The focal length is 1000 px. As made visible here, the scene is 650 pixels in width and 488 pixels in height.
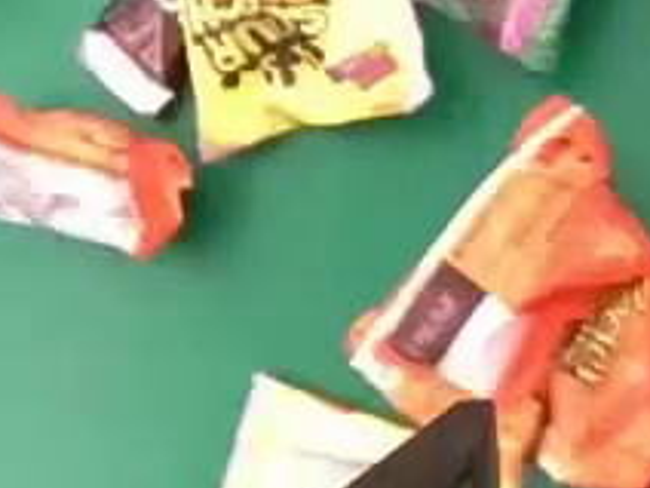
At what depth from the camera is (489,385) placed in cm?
22.7

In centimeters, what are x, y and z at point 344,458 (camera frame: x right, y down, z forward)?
(0.6, 5.2, 24.8)

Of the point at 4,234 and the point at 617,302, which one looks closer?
the point at 617,302

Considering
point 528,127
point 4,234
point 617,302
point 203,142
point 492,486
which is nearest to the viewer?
point 492,486

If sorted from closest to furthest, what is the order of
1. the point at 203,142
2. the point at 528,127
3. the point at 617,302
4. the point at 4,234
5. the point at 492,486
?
the point at 492,486 → the point at 617,302 → the point at 528,127 → the point at 203,142 → the point at 4,234

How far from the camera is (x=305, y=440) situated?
254 mm

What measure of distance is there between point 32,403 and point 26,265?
0.038m

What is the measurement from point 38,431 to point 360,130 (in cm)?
12.2

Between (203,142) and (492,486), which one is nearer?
(492,486)

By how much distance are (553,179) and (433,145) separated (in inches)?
1.46

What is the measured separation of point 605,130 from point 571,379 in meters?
0.061

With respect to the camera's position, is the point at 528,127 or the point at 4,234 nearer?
the point at 528,127

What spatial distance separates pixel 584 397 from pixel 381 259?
6.6 cm

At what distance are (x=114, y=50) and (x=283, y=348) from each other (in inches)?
3.58

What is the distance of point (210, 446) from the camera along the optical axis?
0.273 metres

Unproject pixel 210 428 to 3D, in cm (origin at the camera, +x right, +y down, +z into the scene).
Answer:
(-2.8, 4.8, 27.3)

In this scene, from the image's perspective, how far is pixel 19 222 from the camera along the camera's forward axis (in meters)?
0.285

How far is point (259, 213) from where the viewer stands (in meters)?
0.272

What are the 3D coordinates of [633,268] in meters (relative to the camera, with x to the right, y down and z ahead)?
(0.068, 0.005, 0.214)

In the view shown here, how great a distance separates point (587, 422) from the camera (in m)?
0.214

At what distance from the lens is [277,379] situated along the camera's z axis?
26.6 centimetres

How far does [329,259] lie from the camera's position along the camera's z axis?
263 millimetres

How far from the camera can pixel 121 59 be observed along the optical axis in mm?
285
